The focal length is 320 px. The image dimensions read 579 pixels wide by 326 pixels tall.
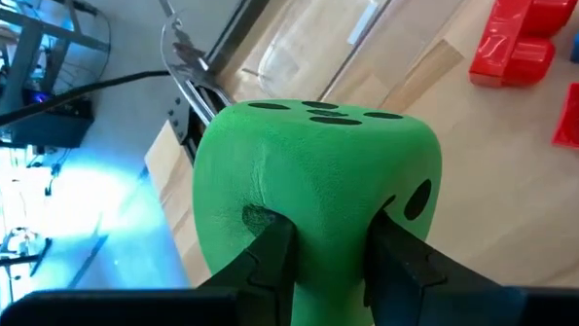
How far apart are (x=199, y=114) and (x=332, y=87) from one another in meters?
0.174

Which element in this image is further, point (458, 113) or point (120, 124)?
point (120, 124)

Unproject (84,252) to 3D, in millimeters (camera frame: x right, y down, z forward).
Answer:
(-1896, 828, 2934)

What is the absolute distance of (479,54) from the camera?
0.188 metres

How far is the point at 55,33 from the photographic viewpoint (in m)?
2.543

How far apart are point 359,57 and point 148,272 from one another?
2.330 meters

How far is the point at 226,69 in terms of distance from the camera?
1.289ft

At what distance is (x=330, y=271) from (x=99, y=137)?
3.221m

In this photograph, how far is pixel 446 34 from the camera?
230mm

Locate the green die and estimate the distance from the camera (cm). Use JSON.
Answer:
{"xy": [316, 184], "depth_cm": 8.5}

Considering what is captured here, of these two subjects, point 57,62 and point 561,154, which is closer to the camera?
point 561,154

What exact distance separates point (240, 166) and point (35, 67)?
3.441 meters

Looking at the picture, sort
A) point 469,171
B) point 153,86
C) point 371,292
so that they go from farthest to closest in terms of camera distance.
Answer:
point 153,86
point 469,171
point 371,292

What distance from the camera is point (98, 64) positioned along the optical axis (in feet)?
9.467

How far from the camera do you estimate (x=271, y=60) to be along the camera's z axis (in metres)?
0.344

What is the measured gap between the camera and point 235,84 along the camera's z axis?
0.382 meters

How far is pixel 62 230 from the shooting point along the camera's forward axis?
10.916 feet

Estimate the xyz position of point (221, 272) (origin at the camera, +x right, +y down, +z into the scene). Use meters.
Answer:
(-0.014, 0.022, 0.064)
